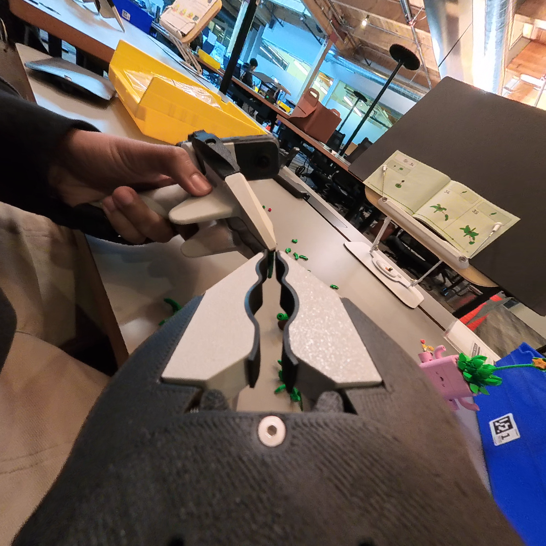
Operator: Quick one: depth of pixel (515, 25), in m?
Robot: 3.160
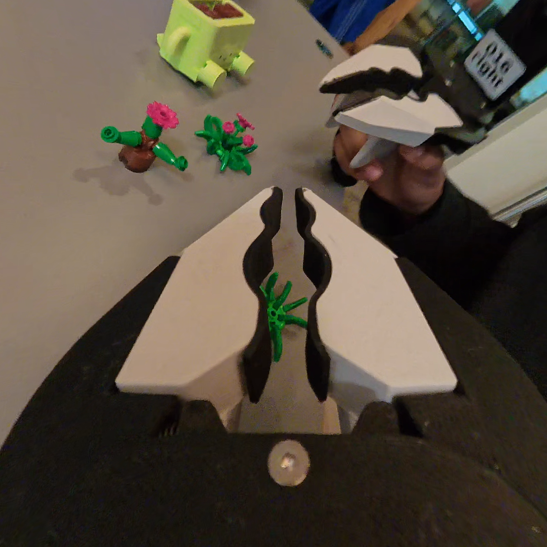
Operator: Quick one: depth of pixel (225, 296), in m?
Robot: 0.085
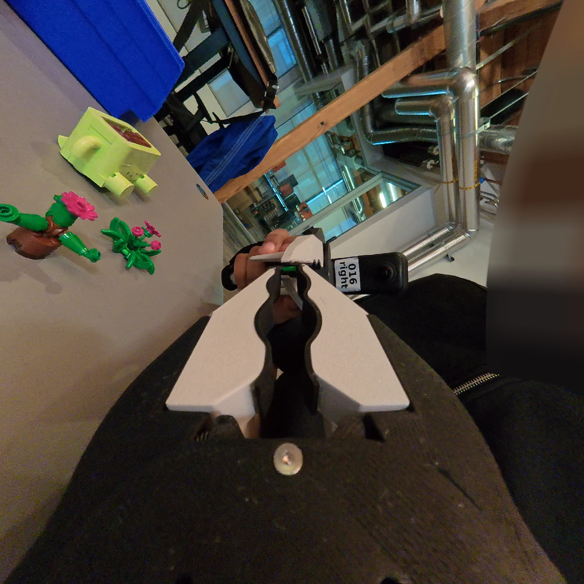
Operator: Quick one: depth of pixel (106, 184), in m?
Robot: 0.190
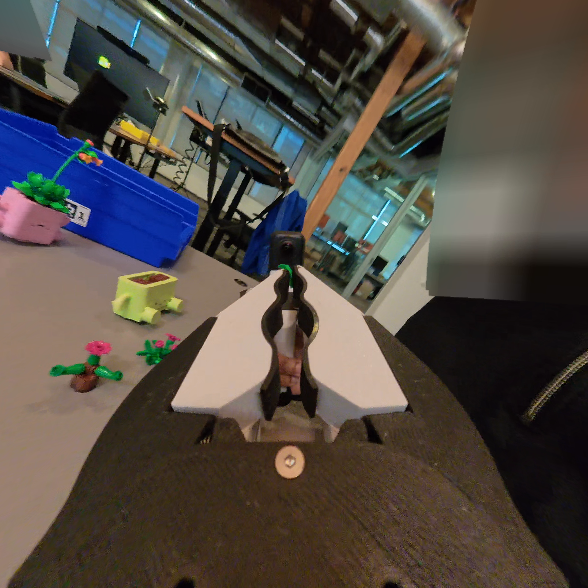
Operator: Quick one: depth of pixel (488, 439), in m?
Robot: 0.199
